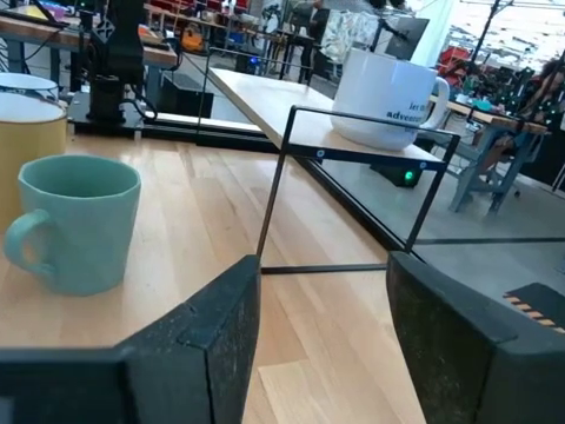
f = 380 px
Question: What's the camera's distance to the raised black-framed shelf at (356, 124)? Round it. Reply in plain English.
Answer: Somewhere near 39 cm.

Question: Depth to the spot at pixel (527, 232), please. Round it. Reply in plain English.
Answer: Around 350 cm.

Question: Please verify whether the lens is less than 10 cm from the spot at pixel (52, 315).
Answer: no

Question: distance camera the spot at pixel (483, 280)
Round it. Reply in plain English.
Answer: Its depth is about 248 cm.

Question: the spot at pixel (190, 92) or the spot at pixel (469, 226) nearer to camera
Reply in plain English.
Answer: Should be the spot at pixel (190, 92).

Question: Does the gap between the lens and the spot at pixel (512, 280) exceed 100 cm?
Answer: yes

